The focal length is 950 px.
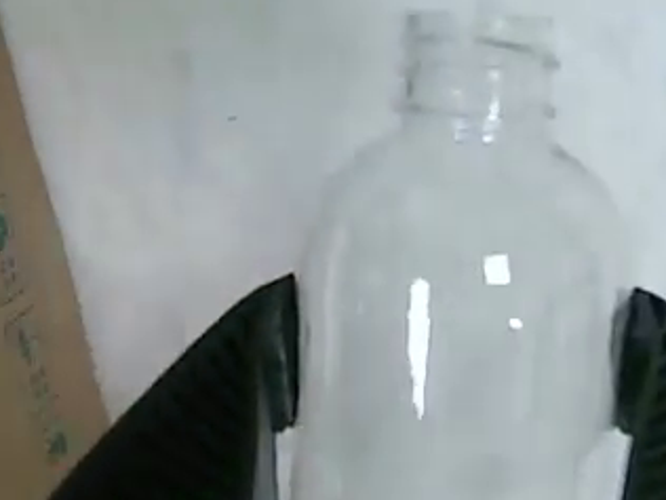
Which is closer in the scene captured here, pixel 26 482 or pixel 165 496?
pixel 165 496

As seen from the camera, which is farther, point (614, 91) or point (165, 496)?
point (614, 91)

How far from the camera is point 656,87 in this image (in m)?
0.178

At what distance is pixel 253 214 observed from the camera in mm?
199

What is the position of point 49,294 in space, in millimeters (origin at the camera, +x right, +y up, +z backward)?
(-56, -9, -201)

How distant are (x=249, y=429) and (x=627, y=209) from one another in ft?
0.346

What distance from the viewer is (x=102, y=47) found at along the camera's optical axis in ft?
0.643

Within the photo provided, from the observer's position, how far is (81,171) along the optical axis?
203 mm

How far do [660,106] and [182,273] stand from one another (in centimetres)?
10.4

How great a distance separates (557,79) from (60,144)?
10.1cm

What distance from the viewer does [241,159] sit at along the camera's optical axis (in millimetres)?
197

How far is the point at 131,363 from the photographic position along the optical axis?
0.697 feet

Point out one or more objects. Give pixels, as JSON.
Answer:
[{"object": "bottle", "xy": [456, 387]}]

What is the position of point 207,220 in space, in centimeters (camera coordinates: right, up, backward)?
(-2.5, 0.6, -20.1)

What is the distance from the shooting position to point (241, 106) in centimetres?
19.4

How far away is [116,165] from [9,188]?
0.020 meters

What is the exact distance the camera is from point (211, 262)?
8.02 inches
